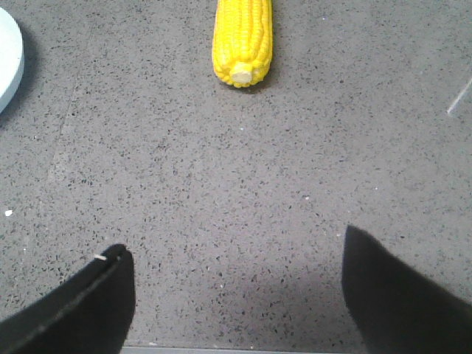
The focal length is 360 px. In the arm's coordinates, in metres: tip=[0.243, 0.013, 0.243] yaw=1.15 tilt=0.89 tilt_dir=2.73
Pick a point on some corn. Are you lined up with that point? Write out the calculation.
Corn: pixel (241, 53)
Spot straight below the gripper: (247, 324)
Gap right in the image ≈ 0.002 m
Gap up in the image ≈ 0.191 m
Image right, in the arm's axes = (cos(yaw), sin(yaw)) = (cos(1.15), sin(1.15)) = (0.408, 0.913)
Image up, in the arm's axes = (-sin(yaw), cos(yaw)) = (-0.913, 0.408)
Move = gap right × image right + gap up × image up = 0.002 × (0.408, 0.913) + 0.191 × (-0.913, 0.408) = (-0.174, 0.080) m
Target = tip + move = (0.243, 0.013) + (-0.174, 0.080) = (0.069, 0.093) m
Distance to move = √((-0.174)² + 0.080²) = 0.192 m
Lined up (within 0.02 m)? 0.192 ≥ 0.02, so no
